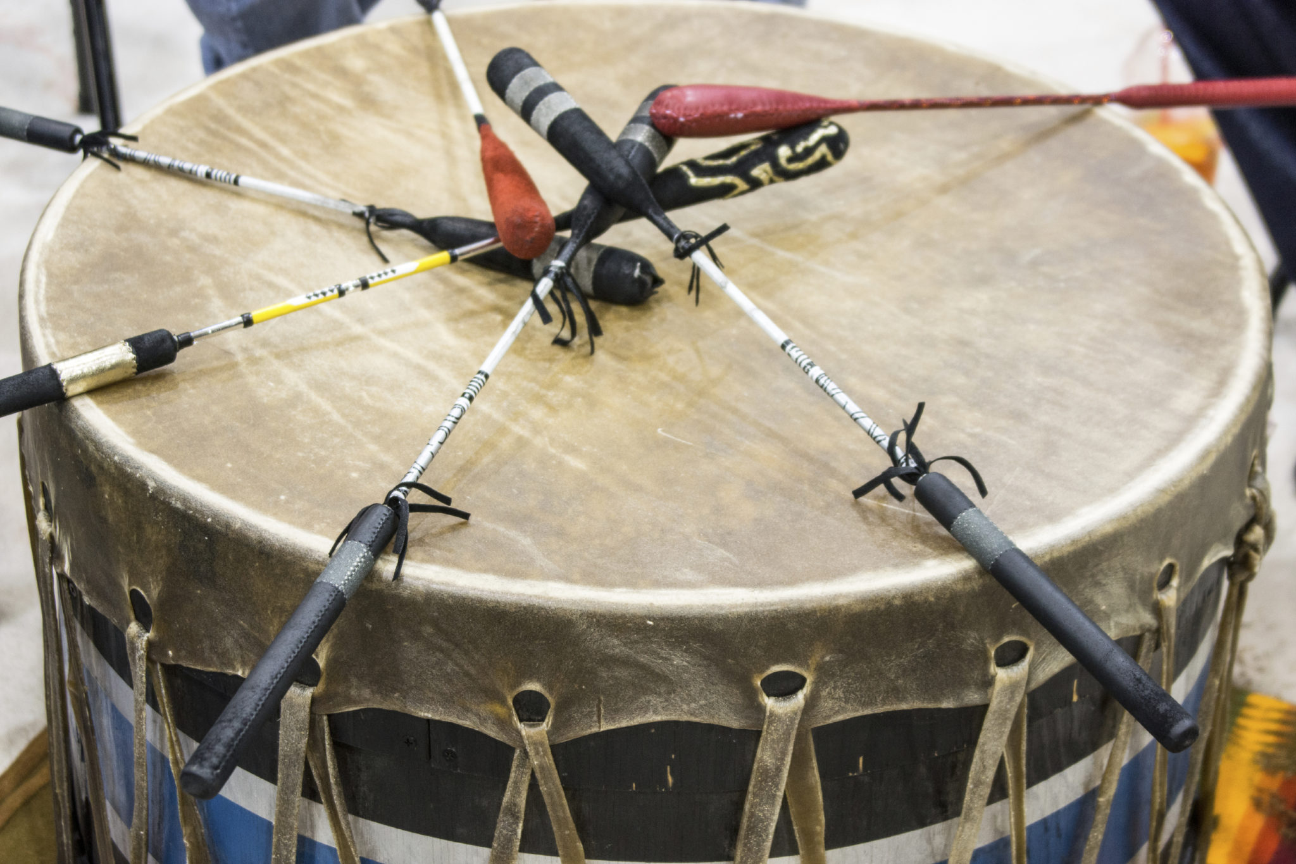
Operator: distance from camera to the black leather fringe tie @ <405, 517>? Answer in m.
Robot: 0.976
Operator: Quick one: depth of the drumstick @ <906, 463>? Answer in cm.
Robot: 102.5
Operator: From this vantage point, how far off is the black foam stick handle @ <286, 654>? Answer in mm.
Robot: 903
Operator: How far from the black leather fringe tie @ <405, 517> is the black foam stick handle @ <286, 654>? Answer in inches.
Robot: 4.2
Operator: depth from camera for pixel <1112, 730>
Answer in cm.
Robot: 110.7
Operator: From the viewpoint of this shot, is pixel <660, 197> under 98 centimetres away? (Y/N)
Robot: N.
